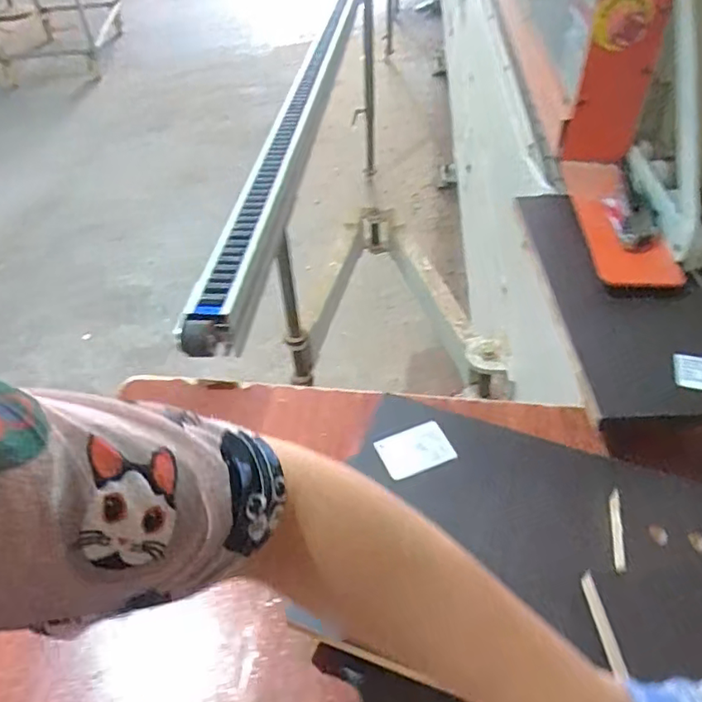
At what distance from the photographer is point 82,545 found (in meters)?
0.188

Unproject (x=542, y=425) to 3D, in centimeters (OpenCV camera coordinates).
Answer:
(19.1, 7.5, 57.3)

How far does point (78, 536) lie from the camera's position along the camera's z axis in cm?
18.6

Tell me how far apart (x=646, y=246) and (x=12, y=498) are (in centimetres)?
60.9

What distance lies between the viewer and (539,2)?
793mm

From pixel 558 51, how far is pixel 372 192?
6.164 ft

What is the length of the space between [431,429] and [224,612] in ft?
0.712

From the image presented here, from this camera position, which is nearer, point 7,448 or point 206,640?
point 7,448

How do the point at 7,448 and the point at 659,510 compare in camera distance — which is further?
the point at 659,510

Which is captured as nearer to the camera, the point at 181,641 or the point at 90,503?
the point at 90,503

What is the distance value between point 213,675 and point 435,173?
2.507 meters

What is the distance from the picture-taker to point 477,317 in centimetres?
139.7

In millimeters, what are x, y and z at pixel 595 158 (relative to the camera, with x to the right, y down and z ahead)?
(322, -253, 763)

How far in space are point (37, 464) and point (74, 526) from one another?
0.91 inches

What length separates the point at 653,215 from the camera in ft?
2.023

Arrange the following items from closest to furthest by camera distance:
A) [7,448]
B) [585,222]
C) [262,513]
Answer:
1. [7,448]
2. [262,513]
3. [585,222]

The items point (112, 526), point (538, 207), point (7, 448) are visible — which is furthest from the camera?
point (538, 207)

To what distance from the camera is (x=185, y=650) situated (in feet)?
1.390

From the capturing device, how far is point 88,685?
406 mm

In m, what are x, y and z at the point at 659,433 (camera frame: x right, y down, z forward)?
(0.282, 0.076, 0.525)

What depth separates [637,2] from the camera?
630mm

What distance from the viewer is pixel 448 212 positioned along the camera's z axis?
2500 mm

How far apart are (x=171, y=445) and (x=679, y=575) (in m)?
0.360
